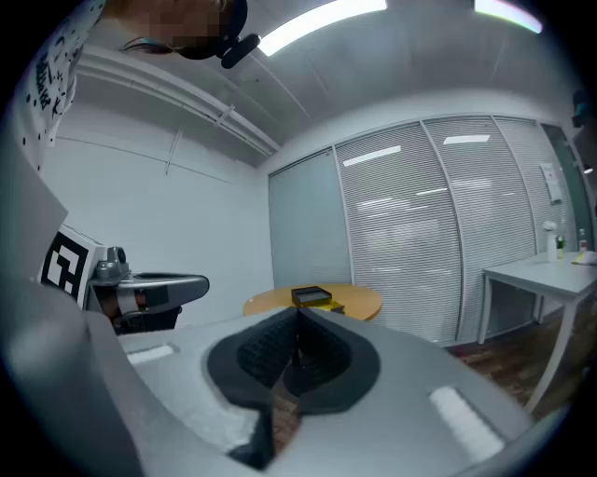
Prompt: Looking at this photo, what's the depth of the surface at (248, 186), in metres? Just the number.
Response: 2.06

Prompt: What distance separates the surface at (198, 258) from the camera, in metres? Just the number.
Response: 1.31

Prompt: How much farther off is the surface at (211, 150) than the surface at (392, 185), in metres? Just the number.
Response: 0.36

